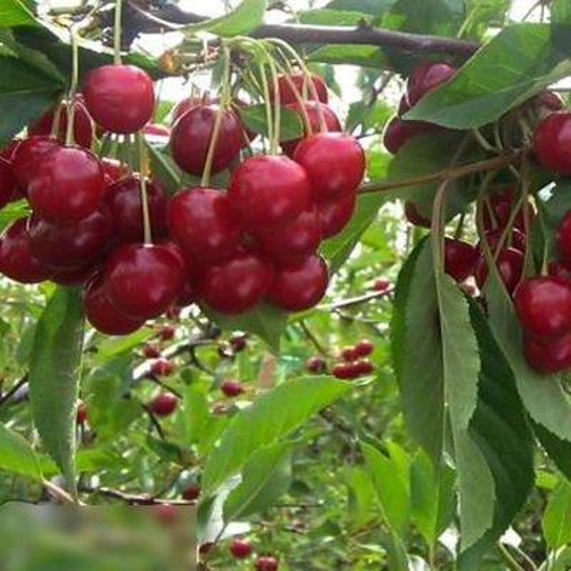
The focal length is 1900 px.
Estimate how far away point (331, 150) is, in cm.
48.4
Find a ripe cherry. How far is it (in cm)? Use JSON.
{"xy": [119, 97], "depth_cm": 47.1}
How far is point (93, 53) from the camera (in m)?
0.49
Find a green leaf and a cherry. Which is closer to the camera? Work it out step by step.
Green leaf: at (57, 377), depth ≈ 55.6 cm
Cherry: at (267, 191), depth ≈ 46.8 cm
Comparison: 46.8 < 55.6
Answer: cherry
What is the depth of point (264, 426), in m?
0.66
